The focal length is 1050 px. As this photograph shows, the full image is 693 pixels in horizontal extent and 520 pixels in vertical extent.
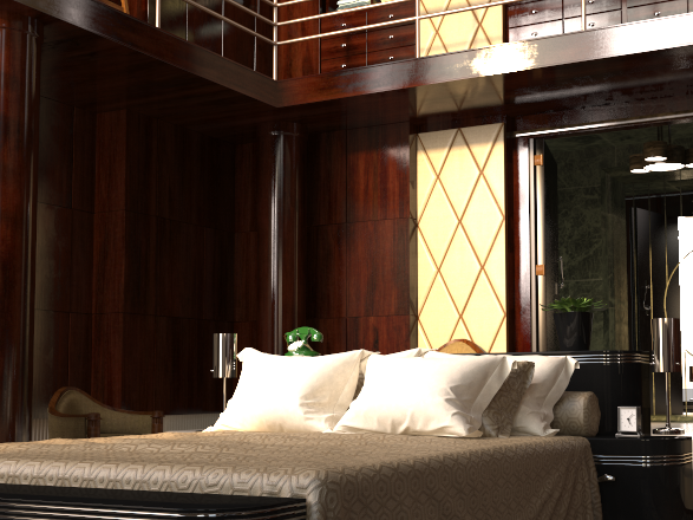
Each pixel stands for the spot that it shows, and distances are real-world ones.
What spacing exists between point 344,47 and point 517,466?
4.80 meters

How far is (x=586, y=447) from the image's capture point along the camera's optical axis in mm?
3264

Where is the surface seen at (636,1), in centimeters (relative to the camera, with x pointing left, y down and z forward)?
(-170, -151, 607)

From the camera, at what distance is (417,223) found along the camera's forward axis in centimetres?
662

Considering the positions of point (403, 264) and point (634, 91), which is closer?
point (634, 91)

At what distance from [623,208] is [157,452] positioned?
596 cm

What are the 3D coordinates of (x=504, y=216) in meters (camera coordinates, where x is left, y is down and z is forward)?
(-0.96, -0.26, 6.31)

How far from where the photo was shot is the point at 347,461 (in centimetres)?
218

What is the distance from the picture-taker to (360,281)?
6666mm

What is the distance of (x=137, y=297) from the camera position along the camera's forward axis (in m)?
6.37

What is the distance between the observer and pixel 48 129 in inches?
244

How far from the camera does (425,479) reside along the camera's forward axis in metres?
2.31

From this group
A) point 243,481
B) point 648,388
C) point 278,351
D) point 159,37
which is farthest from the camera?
point 278,351

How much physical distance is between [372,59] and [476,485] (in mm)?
4835

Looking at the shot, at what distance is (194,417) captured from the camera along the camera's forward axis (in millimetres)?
6770

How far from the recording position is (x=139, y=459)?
2.35m

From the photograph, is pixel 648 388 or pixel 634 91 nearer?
pixel 648 388

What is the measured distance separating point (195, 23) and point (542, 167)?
2.35 meters

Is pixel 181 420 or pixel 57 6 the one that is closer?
pixel 57 6

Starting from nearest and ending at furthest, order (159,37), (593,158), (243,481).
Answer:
(243,481), (159,37), (593,158)

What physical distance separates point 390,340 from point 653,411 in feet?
7.71

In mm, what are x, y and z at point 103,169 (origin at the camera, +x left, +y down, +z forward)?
(1454, -539, 6457)

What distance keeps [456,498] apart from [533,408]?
3.28ft
